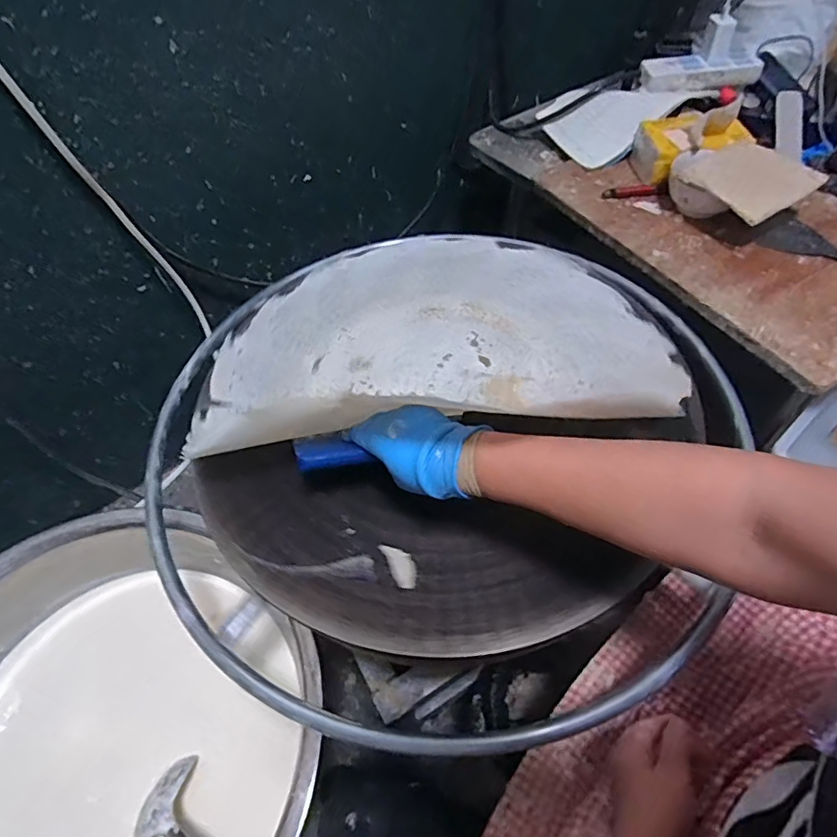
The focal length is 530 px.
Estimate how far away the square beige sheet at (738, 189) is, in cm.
79.0
